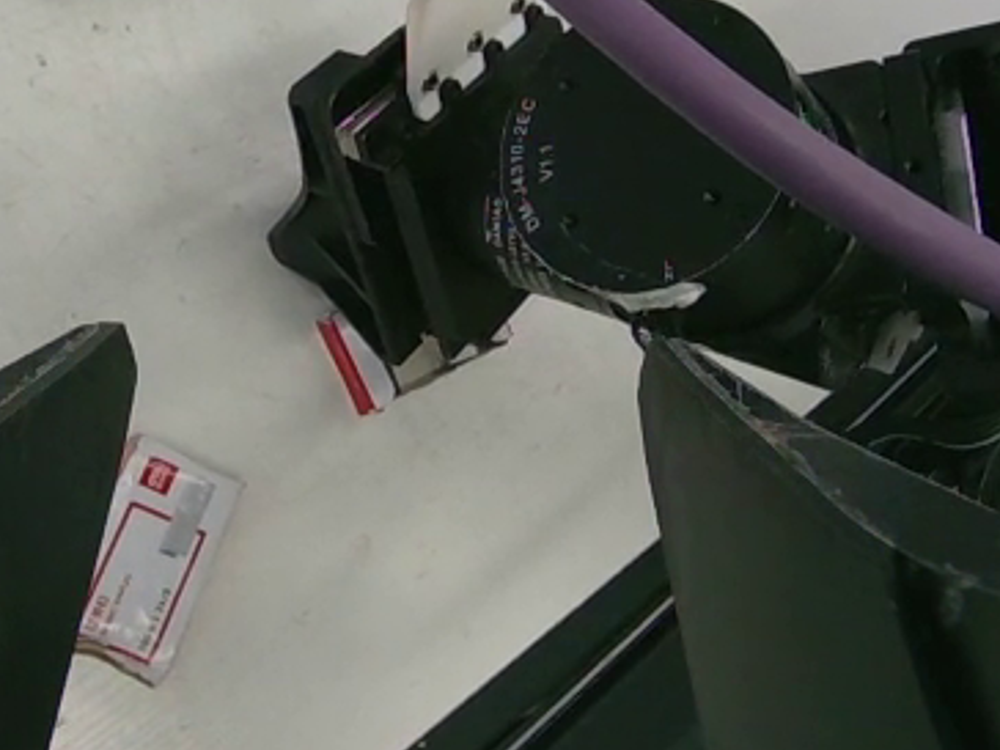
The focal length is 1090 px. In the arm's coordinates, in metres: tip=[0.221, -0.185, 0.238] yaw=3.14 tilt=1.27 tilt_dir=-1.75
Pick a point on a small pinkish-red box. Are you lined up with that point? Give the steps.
Small pinkish-red box: pixel (163, 561)
Where the gripper would land if it went straight down: (57, 492)
Offset right in the image ≈ 0.032 m
Offset up in the image ≈ -0.020 m
Image right, in the arm's axes = (cos(yaw), sin(yaw)) = (cos(3.14), sin(3.14)) = (-1.000, 0.002)
Image up, in the arm's axes = (-sin(yaw), cos(yaw)) = (-0.002, -1.000)
Move = offset right × image right + offset up × image up = 0.032 × (-1.000, 0.002) + (-0.020) × (-0.002, -1.000) = (-0.032, 0.020) m
New position = tip + move = (0.221, -0.185) + (-0.032, 0.020) = (0.189, -0.165) m
Length of the move = √((-0.032)² + 0.020²) = 0.038 m
Lined up (within 0.02 m)? 0.038 ≥ 0.02, so no
